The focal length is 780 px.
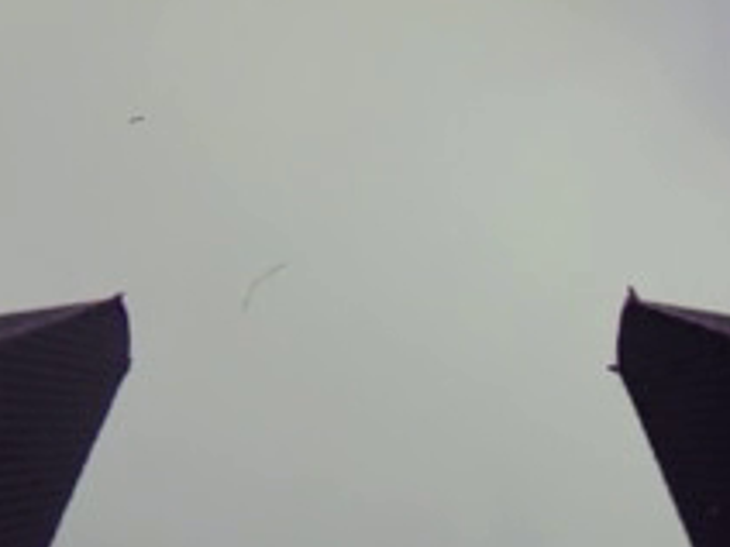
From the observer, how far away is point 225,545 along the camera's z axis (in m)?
0.218

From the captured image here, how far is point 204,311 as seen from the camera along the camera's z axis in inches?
9.55

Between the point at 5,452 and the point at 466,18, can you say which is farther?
the point at 466,18

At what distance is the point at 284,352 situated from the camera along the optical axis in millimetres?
237

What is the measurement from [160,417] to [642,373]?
0.169 metres

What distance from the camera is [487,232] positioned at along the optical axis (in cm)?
24.6

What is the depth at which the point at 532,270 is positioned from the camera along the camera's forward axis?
241 mm

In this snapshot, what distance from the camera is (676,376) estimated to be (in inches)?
3.60

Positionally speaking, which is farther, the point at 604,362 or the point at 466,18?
the point at 466,18

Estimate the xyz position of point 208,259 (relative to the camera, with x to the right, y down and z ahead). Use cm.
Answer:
(-5.0, -0.4, 24.8)

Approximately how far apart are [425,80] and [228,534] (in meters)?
0.163

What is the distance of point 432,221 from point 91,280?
11.3 cm

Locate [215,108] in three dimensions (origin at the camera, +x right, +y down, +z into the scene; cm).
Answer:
(-5.3, -5.7, 26.7)

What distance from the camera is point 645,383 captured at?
0.322 ft

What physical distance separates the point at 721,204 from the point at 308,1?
16.7 centimetres

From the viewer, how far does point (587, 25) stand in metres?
0.270

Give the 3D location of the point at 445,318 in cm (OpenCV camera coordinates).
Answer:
(2.4, 1.4, 23.7)

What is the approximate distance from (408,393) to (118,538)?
3.84 inches

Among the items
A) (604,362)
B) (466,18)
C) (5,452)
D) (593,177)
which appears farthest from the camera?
(466,18)

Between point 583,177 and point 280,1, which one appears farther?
point 280,1

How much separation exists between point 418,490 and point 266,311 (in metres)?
0.071

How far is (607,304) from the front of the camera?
0.235 meters

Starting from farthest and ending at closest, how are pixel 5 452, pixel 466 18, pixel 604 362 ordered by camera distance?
pixel 466 18 → pixel 604 362 → pixel 5 452
